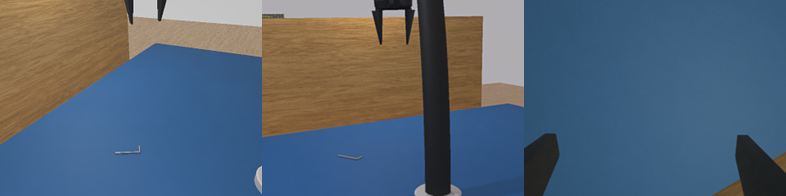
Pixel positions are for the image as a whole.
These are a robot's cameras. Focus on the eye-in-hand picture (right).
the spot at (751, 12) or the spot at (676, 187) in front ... The spot at (751, 12)
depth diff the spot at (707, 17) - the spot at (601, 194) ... -15 centimeters
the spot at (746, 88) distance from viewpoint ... 42 centimeters
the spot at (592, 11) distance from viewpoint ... 38 centimeters
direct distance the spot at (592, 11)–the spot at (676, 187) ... 32 centimeters
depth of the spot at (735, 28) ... 38 centimeters
